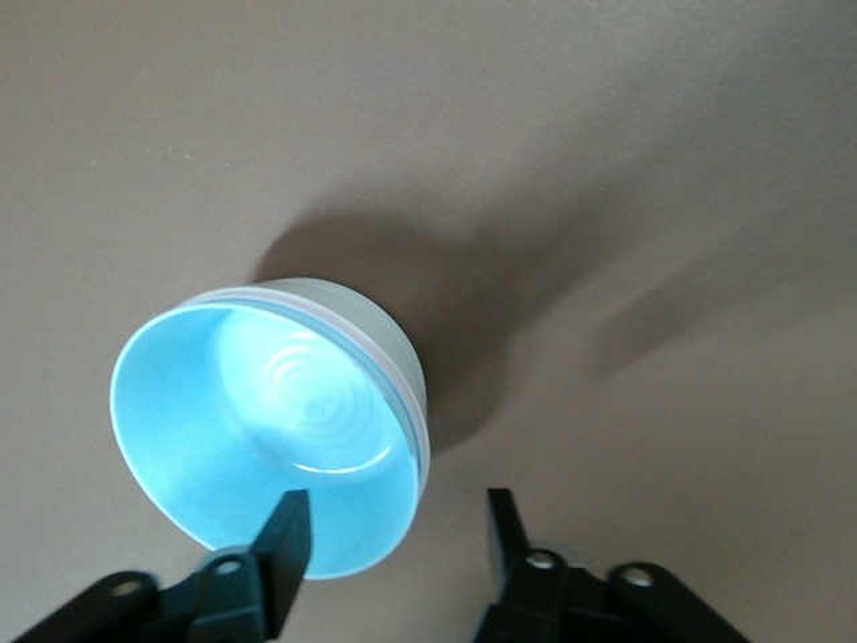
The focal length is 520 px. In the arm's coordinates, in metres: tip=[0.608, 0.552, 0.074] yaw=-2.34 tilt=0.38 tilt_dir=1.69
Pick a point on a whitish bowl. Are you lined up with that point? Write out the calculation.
Whitish bowl: pixel (382, 334)
Going straight down, the gripper lands at: (412, 476)
Offset right in the picture: about -0.016 m
Offset up in the picture: about 0.043 m
Picture right, in the arm's axes = (cos(yaw), sin(yaw)) = (cos(-2.34), sin(-2.34)) = (-0.696, -0.718)
Picture up, in the arm's axes = (-sin(yaw), cos(yaw)) = (0.718, -0.696)
Move = offset right * picture right + offset up * picture up = -0.016 * (-0.696, -0.718) + 0.043 * (0.718, -0.696) = (0.042, -0.018) m
New position = tip + move = (0.608, 0.552) + (0.042, -0.018) = (0.650, 0.534) m
Length of the move = sqrt(0.042^2 + (-0.018)^2) = 0.046 m
Lined up (within 0.02 m)? 0.046 >= 0.02, so no
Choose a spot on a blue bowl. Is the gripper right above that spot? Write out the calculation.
Blue bowl: pixel (268, 429)
Going straight down, the gripper lands at: (412, 476)
Offset right in the picture: about -0.072 m
Offset up in the picture: about -0.010 m, after correcting for the viewing angle (in raw pixels, the point is above the landing spot)
Picture right, in the arm's axes = (cos(yaw), sin(yaw)) = (cos(-2.34), sin(-2.34)) = (-0.696, -0.718)
Picture up, in the arm's axes = (-sin(yaw), cos(yaw)) = (0.718, -0.696)
Move = offset right * picture right + offset up * picture up = -0.072 * (-0.696, -0.718) + (-0.010) * (0.718, -0.696) = (0.043, 0.059) m
New position = tip + move = (0.608, 0.552) + (0.043, 0.059) = (0.651, 0.611) m
Length of the move = sqrt(0.043^2 + 0.059^2) = 0.073 m
Lined up (within 0.02 m)? 0.073 >= 0.02, so no
